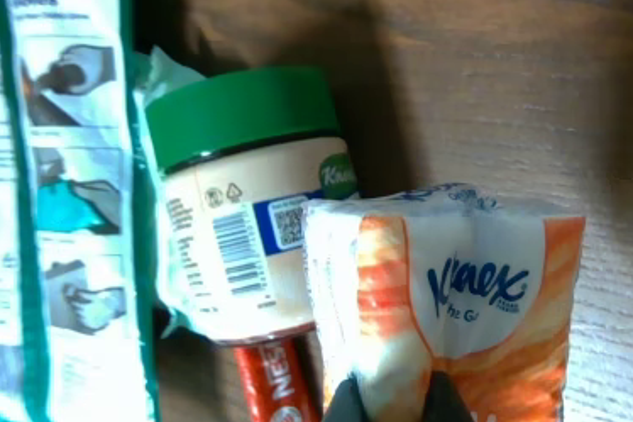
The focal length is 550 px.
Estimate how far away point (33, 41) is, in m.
0.23
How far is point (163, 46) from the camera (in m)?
0.26
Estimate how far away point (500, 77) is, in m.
0.18
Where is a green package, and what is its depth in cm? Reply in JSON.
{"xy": [48, 188], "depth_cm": 24.2}
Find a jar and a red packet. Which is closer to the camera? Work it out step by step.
Jar: pixel (247, 144), depth ≈ 16.6 cm
Red packet: pixel (275, 385), depth ≈ 23.1 cm
Compare the depths: 16.6 < 23.1
Closer: jar
